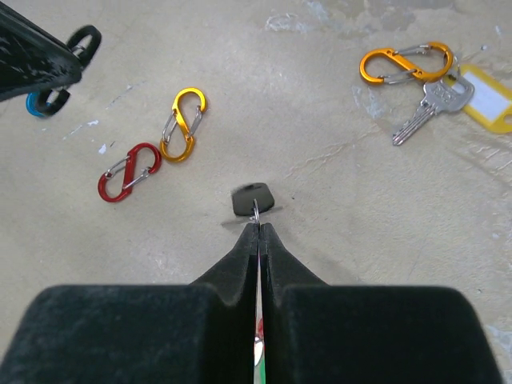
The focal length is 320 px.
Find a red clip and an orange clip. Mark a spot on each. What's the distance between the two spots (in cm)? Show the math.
Red clip: at (130, 159), depth ≈ 21.0 cm
Orange clip: at (394, 55), depth ≈ 18.6 cm
Difference across the image ≈ 17.7 cm
Depth difference = 21.0 − 18.6 = 2.4 cm
Distance = √(difference across the image² + depth difference²) = √(17.7² + 2.4²) = 17.9 cm
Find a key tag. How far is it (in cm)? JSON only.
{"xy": [490, 106], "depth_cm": 17.6}
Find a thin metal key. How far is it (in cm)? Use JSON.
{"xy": [442, 98], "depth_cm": 18.1}
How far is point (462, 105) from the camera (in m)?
0.18
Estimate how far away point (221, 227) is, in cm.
20.0
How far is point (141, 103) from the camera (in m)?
0.22
